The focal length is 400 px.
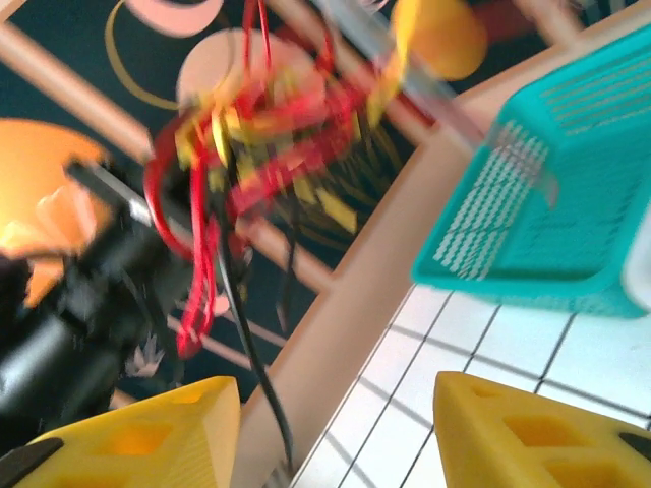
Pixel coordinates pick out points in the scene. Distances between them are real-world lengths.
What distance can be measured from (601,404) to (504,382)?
10.1cm

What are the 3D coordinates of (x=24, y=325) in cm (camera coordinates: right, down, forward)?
(-14.4, 3.7, 19.1)

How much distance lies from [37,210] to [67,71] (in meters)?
0.207

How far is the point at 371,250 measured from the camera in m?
0.756

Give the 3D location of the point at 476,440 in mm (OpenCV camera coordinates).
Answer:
(26, 33, 68)

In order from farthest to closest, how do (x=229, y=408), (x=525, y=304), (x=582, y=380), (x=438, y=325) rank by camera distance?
(x=438, y=325) > (x=525, y=304) > (x=582, y=380) > (x=229, y=408)

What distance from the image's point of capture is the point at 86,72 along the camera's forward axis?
0.587 meters

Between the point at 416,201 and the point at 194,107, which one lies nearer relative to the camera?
the point at 194,107

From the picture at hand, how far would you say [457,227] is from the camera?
54.2cm

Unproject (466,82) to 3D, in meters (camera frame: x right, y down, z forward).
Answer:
(0.260, -0.305, 0.735)

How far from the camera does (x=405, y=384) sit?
0.561 meters

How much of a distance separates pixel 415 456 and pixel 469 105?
24.84 inches

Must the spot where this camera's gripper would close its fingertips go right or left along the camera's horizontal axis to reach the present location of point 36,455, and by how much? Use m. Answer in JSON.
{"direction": "left", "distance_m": 0.046}

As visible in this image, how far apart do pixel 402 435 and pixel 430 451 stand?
0.183 ft

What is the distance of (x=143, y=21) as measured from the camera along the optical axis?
2.014 ft

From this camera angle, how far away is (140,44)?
2.010ft

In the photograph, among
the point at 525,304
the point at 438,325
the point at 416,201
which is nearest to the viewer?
the point at 525,304

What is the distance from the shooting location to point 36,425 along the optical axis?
0.200 meters

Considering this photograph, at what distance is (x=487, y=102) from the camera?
2.433 feet

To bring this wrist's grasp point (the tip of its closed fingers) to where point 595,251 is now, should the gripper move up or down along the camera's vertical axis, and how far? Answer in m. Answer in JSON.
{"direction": "up", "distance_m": 0.031}

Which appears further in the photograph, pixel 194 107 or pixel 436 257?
pixel 436 257

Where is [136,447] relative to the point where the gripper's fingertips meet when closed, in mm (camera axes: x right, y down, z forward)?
(-37, 2, -20)

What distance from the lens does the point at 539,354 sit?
16.64 inches

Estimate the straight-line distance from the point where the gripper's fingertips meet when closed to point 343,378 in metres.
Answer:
0.670

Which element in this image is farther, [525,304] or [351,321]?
[351,321]

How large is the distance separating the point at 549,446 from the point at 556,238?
1.652 feet

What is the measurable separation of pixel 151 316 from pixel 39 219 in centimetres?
48.8
